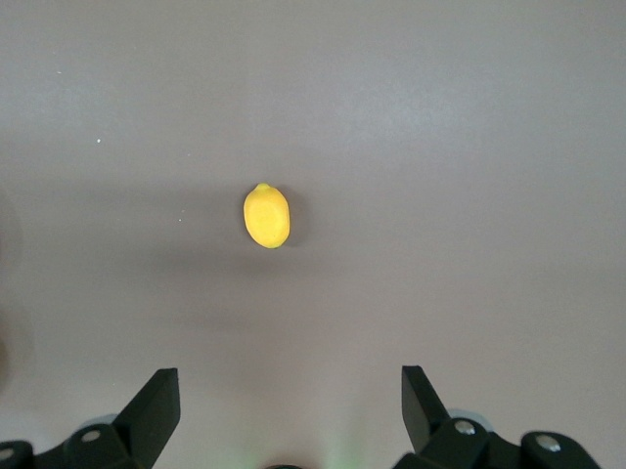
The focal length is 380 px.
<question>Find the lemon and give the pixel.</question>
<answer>267,215</answer>
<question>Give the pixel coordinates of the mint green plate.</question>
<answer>There isn't a mint green plate in this view.</answer>
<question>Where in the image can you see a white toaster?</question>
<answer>The camera can't see the white toaster from here.</answer>
